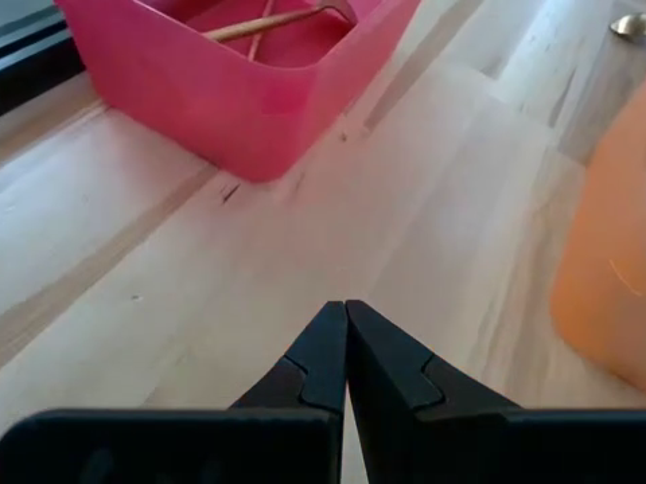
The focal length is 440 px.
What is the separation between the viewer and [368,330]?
8.6 centimetres

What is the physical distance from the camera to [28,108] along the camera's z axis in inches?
7.86

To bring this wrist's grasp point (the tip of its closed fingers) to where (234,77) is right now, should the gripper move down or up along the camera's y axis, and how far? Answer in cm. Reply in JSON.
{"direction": "up", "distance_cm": 7.9}

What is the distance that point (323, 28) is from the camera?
28.7cm

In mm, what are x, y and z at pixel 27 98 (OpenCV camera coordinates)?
(-140, -68, 201)

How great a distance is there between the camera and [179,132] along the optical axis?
19.8 centimetres

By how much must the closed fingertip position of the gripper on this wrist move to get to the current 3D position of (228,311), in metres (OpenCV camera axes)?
(-0.043, 0.006, 0.055)

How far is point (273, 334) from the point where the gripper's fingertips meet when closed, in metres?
0.061

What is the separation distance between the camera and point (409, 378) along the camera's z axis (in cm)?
6.7

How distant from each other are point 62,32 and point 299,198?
0.463 feet

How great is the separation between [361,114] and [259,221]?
0.326 ft

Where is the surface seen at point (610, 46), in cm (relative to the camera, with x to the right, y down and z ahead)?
(24.3, -16.6, 37.6)

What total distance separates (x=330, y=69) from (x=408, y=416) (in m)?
0.142

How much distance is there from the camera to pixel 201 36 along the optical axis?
14.8 cm

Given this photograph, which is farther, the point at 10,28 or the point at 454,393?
the point at 10,28

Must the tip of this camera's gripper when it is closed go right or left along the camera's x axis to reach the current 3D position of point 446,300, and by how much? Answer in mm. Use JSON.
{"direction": "right", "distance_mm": 47}

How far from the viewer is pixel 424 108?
26.7cm

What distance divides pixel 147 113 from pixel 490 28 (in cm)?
28.2

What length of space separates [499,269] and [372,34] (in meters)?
0.123

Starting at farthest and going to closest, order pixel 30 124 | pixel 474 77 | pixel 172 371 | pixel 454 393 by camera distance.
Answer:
pixel 474 77 → pixel 30 124 → pixel 172 371 → pixel 454 393

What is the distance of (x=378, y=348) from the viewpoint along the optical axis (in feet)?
0.255

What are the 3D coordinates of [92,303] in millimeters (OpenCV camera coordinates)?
(-84, 22, 155)

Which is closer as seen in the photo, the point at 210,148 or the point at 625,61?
the point at 210,148

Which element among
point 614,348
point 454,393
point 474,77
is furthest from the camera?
point 474,77

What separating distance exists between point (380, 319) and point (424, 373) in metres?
0.025

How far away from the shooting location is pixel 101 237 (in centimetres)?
17.1
